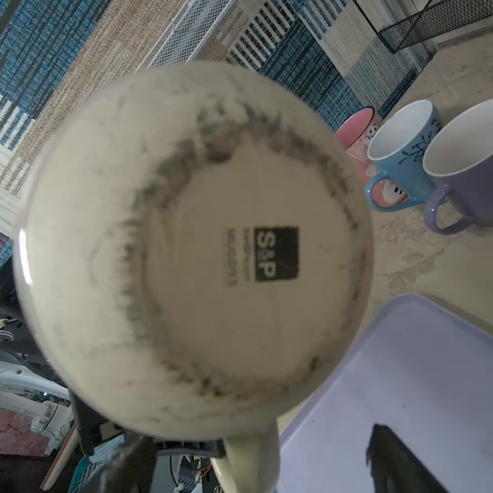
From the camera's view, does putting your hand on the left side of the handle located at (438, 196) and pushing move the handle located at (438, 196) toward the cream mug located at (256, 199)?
No
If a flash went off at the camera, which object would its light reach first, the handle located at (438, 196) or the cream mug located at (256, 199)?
The cream mug
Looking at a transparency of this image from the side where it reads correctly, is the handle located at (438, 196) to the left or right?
Right
